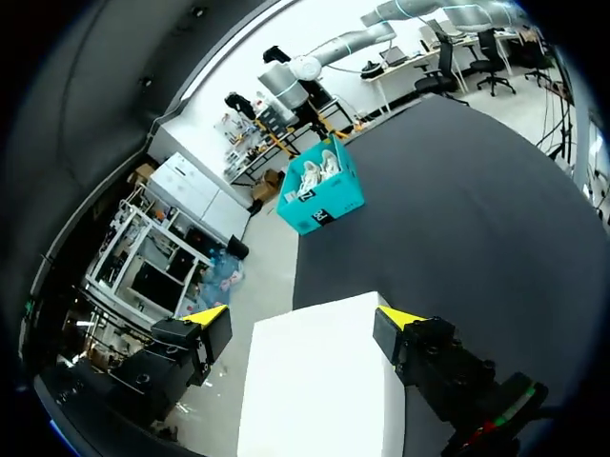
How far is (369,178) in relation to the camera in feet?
2.448

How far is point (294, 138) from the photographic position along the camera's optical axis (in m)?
3.342

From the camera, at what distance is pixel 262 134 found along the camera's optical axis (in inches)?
115.48

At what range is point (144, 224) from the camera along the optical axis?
2159 mm

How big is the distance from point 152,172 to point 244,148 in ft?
5.774

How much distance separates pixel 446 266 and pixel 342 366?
31.0 cm

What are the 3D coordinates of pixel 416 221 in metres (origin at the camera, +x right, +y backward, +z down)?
(0.313, -0.489, -0.033)

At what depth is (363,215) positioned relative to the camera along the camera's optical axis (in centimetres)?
64.6

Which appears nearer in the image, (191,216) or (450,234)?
(450,234)

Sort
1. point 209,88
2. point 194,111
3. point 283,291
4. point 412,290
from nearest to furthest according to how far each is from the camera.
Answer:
point 412,290, point 283,291, point 209,88, point 194,111

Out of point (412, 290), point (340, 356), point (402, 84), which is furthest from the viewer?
point (402, 84)

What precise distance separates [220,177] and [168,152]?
1.209m

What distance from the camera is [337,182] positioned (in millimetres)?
621

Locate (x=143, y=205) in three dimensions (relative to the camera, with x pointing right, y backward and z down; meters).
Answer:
(-2.477, -2.386, -0.441)

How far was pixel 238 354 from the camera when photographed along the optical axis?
1.690 m

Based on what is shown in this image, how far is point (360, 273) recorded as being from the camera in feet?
1.707

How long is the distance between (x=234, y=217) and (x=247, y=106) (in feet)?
6.255

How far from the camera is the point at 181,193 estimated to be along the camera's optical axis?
104.16 inches

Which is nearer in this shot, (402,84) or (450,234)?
(450,234)

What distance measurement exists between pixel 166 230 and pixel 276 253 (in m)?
1.585

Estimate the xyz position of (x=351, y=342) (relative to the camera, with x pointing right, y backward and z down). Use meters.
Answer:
(0.076, -0.278, 0.171)

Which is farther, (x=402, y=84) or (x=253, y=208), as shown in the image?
(x=253, y=208)

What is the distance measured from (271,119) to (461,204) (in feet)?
9.602
